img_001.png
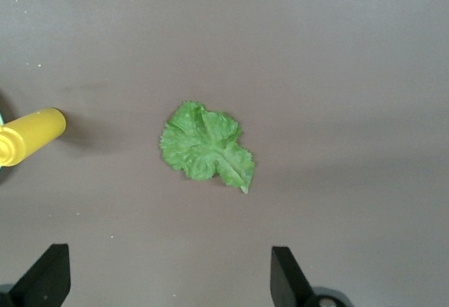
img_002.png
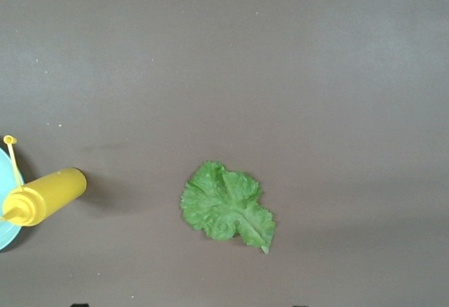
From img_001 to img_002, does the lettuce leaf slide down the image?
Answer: yes
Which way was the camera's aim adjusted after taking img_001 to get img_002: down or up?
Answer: up
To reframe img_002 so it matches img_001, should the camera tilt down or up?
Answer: down
